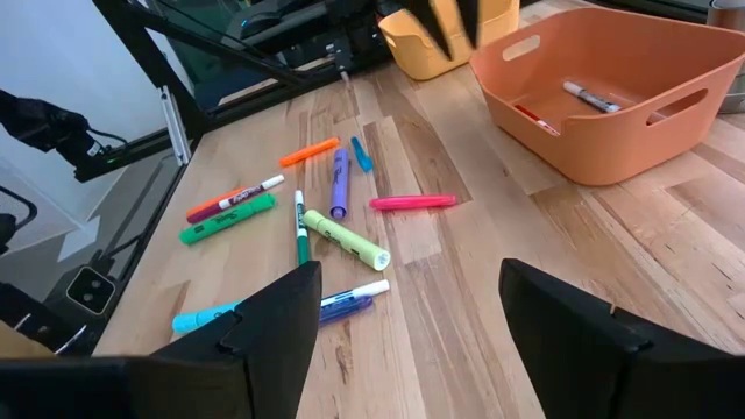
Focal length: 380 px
> Is the purple marker located at [340, 156] in the direction the gripper goes when it moves right in the camera image?
No
> To bring the camera into contact with one of the orange marker located at [300, 155] or the light green marker located at [376, 256], which needs less travel?
The light green marker
